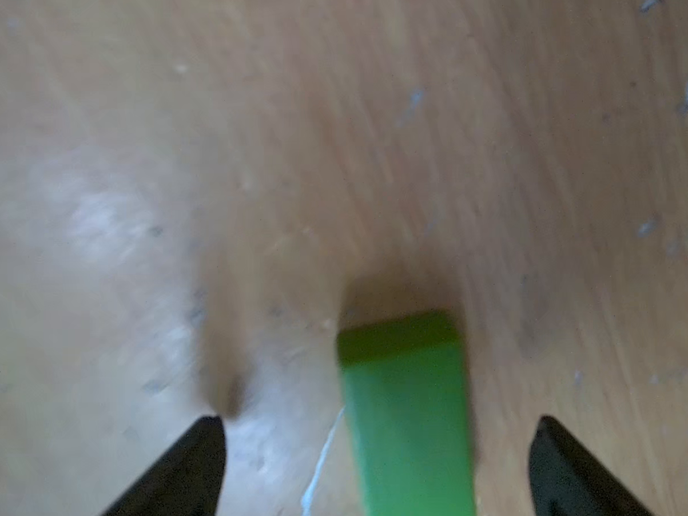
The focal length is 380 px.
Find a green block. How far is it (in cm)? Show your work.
Pixel: (402, 365)
Edges: (353, 444), (468, 429)
Apparent span = sqrt((468 - 353)^2 + (444 - 429)^2) = 116 px
True span ≈ 2.9 cm
Depth = focal length * true span / apparent span = 380 * 2.9 / 116 = 9.5 cm
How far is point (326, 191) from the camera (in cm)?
9.0
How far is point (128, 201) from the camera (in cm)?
8.5
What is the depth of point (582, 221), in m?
0.101
